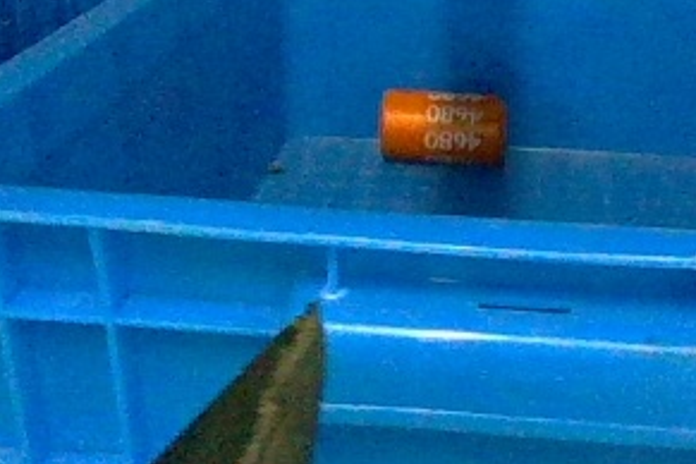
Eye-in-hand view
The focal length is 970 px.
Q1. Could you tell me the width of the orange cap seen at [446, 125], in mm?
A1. About 47 millimetres across.

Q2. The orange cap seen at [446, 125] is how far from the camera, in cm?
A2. Estimated at 60.2 centimetres.

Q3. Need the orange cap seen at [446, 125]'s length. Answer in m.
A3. Somewhere around 0.080 metres.

